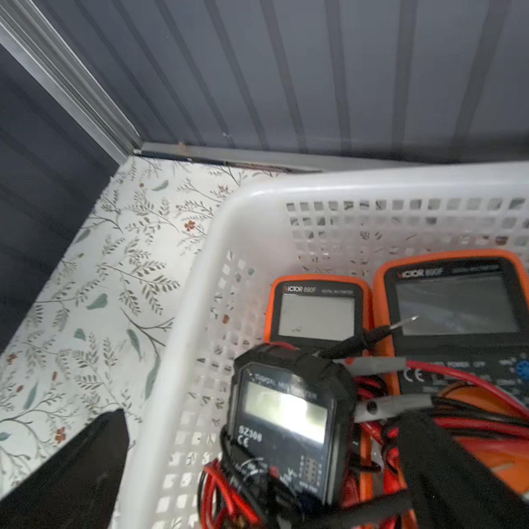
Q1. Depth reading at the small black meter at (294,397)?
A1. 0.147 m.

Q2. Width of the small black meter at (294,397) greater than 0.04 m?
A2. yes

